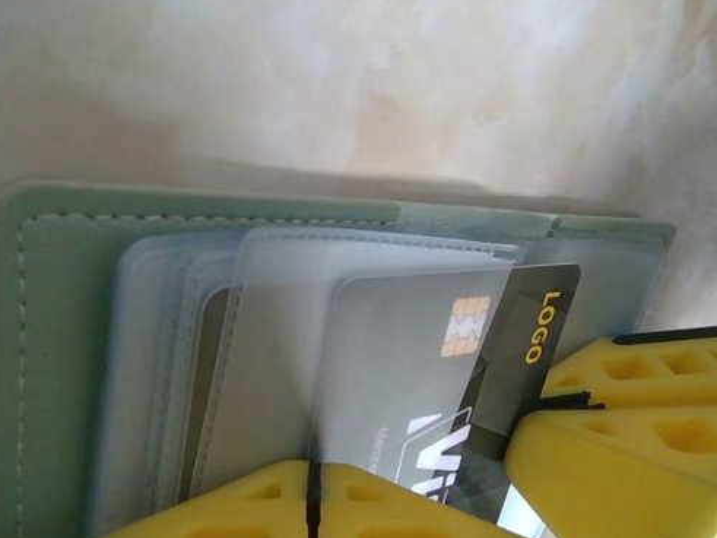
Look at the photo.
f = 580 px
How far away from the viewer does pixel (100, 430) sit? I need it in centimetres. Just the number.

6.9

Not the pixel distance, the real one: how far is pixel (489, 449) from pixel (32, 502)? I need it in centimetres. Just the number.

8.7

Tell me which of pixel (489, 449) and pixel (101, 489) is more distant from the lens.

pixel (489, 449)

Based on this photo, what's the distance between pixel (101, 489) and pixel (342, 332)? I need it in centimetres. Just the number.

3.8

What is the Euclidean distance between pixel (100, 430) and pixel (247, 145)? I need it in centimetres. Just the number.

4.1

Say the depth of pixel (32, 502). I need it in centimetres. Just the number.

6.9

